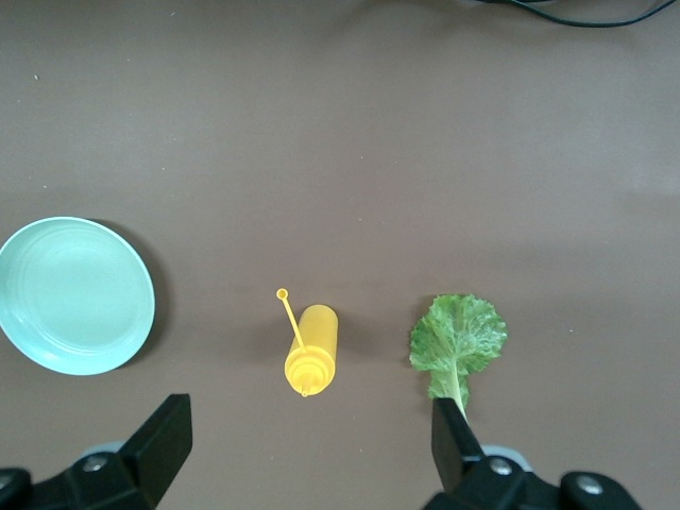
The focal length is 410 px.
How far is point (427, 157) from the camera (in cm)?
48.6
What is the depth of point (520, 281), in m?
0.509
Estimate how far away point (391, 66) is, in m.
0.470
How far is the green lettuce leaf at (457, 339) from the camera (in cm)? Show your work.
Physical span ~ 12.6 cm
Edge pixels: (429, 385), (482, 300)
Span in pixels = sqrt((482 - 429)**2 + (385 - 300)**2) = 100 px
Distance = focal length * physical span / span in pixels = 410 * 12.6 / 100 = 51.7 cm
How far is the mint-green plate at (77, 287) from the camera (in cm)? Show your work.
Physical span ~ 19.8 cm
Edge pixels: (77, 218), (77, 374)
Span in pixels = 374 - 218 = 156 px
Distance = focal length * physical span / span in pixels = 410 * 19.8 / 156 = 52.0 cm
